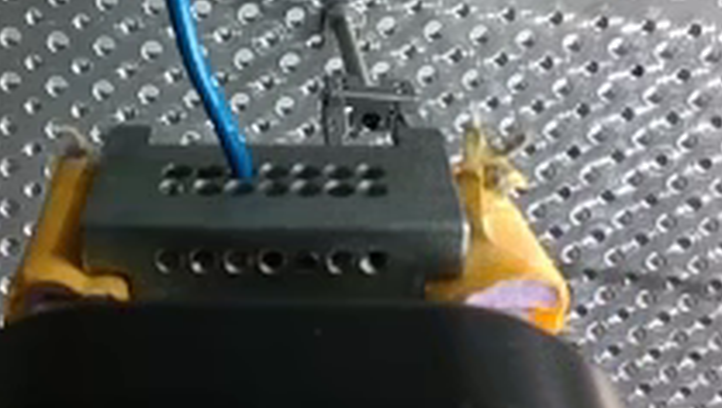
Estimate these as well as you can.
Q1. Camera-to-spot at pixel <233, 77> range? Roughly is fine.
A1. Approximately 47 cm.

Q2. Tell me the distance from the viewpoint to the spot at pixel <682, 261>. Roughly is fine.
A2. Approximately 53 cm.

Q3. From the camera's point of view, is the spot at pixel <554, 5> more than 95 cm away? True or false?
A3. False.

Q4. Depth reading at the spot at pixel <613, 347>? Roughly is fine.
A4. Approximately 55 cm.

